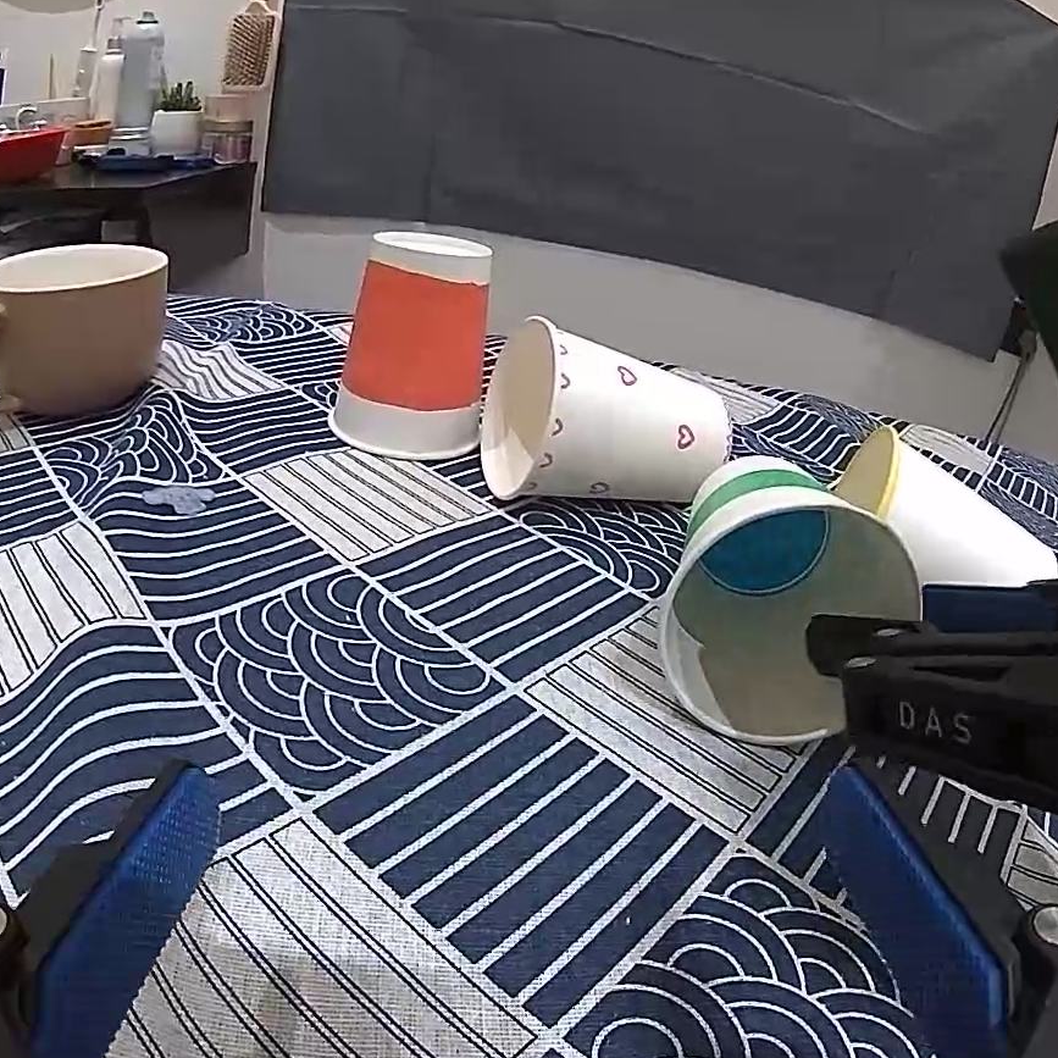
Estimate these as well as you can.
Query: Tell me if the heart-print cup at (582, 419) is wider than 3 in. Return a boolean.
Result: false
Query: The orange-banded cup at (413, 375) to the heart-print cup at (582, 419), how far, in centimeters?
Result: approximately 8.2 cm
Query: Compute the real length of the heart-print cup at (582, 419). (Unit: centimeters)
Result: approximately 10.4 cm
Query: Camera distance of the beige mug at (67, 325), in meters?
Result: approximately 0.269 m
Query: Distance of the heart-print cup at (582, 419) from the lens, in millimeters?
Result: approximately 274 mm
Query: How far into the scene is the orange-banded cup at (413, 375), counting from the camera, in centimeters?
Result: approximately 31.2 cm
